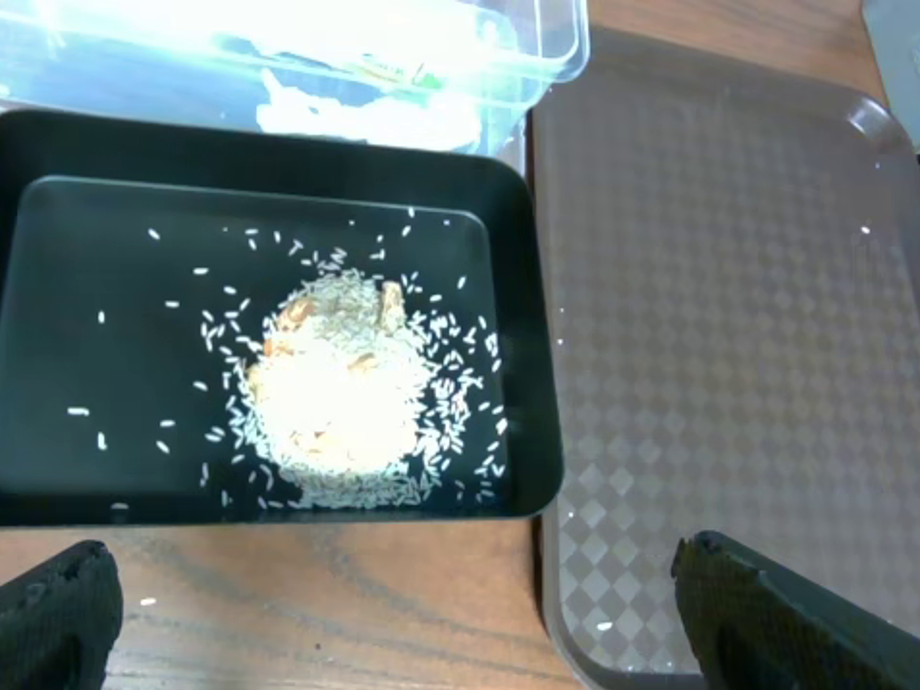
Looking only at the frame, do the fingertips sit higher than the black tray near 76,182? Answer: No.
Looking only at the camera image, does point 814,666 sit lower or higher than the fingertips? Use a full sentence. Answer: In the camera image, point 814,666 appears lower than the fingertips.
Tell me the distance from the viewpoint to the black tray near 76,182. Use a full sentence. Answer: From the viewpoint of this photo, the black tray near 76,182 is 31.9cm away.
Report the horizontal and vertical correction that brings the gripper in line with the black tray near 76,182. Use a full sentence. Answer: To face the black tray near 76,182 head-on, the hand should translate 16.2cm left and 0.9cm up.
